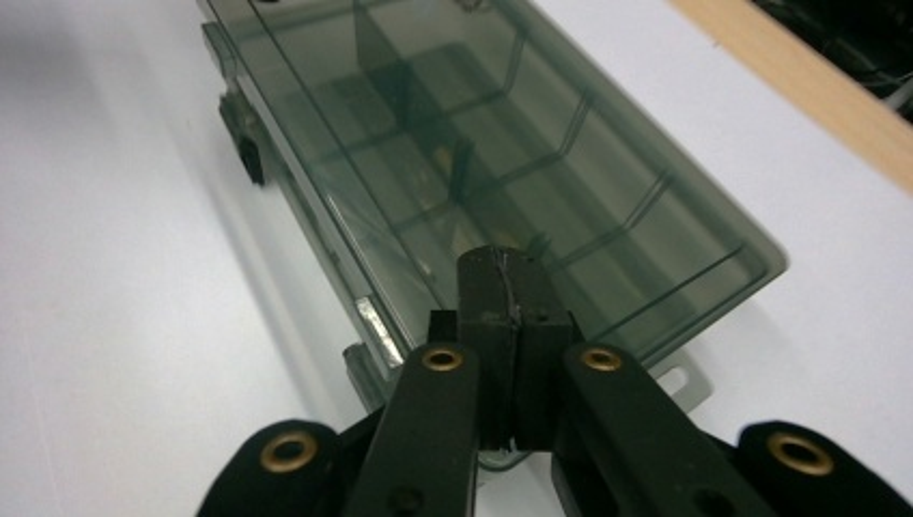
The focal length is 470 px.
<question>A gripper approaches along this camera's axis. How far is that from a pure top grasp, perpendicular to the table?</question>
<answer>About 29°</answer>
